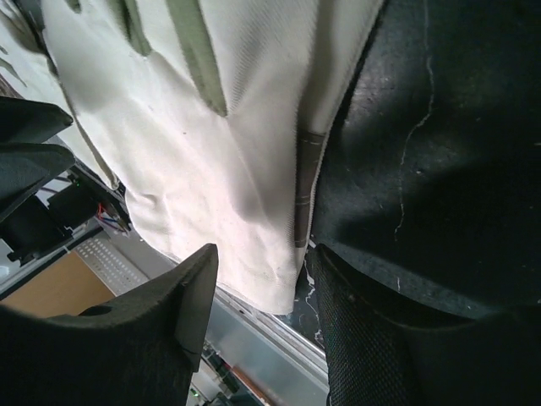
deeper object, pixel (136, 49) vs pixel (380, 295): Pixel (136, 49).
farther target (pixel (276, 46), pixel (40, 300)): Pixel (40, 300).
range pixel (40, 300) to pixel (380, 295): 119.9 cm.
pixel (399, 66) depth (from camera): 8.3 cm.
pixel (341, 100) / pixel (276, 46) distance: 2.5 cm.
pixel (341, 100) z distance from camera: 9.9 cm.
pixel (369, 293) depth value: 8.7 cm.
pixel (399, 66) → pixel (136, 49) length: 9.2 cm.
